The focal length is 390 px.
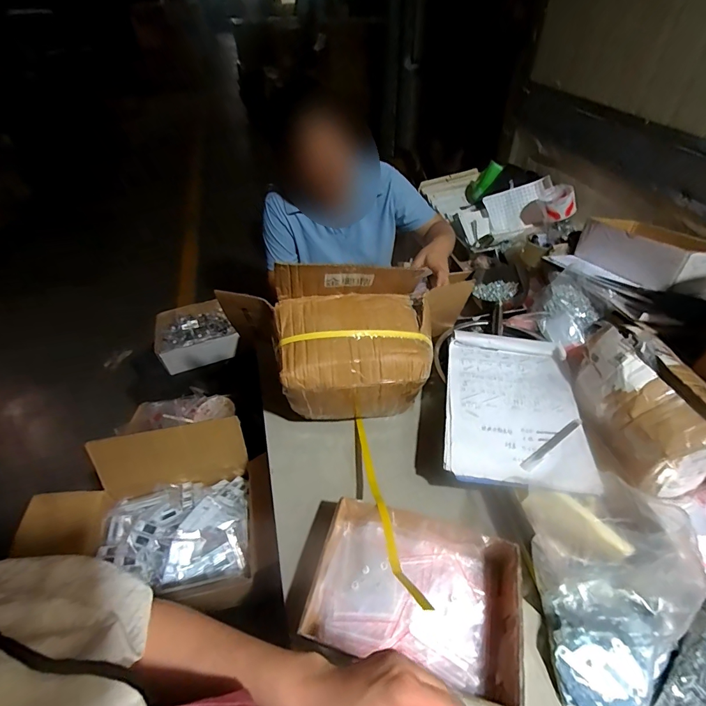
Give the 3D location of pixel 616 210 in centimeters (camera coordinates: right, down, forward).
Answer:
(66.5, -35.9, 98.0)

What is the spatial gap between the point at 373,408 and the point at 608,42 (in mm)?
1108

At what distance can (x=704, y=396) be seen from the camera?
55.4 centimetres

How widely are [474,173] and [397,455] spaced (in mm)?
1241

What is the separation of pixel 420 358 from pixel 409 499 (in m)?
0.225

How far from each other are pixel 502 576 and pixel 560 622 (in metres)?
0.086

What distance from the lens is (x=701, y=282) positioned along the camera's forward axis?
0.767 metres

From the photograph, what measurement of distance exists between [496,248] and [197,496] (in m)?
1.031

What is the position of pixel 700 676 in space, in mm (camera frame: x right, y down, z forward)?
(385, 358, 431)

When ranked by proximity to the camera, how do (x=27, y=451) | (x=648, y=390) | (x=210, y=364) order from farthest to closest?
(x=27, y=451) → (x=210, y=364) → (x=648, y=390)

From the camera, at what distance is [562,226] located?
1098 millimetres

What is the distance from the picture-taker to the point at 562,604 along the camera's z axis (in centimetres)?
49.8

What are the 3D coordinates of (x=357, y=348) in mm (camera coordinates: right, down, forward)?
(6, -7, 601)

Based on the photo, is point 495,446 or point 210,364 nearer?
point 495,446

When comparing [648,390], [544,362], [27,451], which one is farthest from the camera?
[27,451]

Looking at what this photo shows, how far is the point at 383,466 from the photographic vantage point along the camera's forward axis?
66.7 cm

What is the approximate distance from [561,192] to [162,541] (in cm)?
128.0

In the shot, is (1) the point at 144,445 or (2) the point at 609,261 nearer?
(1) the point at 144,445

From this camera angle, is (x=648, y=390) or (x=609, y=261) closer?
(x=648, y=390)

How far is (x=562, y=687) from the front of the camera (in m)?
0.451

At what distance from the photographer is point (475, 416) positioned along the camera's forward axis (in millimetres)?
642

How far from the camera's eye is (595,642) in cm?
46.8

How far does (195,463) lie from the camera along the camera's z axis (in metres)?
0.806
